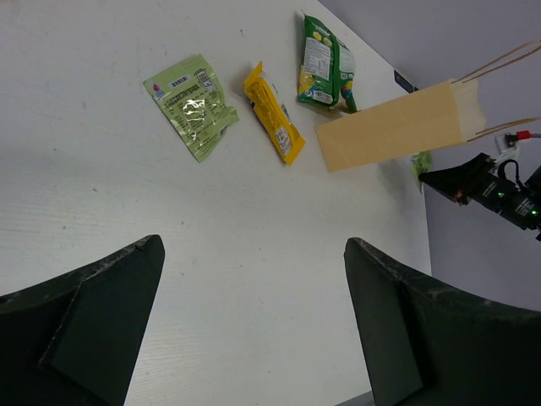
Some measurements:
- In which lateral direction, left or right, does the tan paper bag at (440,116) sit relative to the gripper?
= right
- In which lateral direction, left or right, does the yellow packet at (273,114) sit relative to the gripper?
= right
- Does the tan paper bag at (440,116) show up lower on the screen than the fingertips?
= no
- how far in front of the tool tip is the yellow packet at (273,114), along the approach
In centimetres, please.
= 30.5
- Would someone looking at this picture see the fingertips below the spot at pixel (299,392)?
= no
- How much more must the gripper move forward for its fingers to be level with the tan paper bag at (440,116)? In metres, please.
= 0.276
